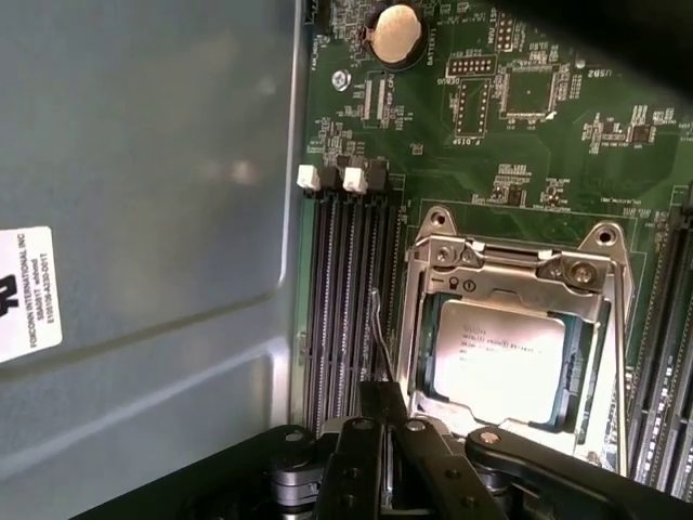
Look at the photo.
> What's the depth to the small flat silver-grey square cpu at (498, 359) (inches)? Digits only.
5.9
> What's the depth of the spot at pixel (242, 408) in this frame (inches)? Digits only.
7.2
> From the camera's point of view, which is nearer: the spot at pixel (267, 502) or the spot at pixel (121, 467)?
spot at pixel (267, 502)
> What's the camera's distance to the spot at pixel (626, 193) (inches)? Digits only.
5.3
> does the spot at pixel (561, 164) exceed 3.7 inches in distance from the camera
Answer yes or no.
Yes.
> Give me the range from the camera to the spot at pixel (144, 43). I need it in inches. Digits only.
4.5
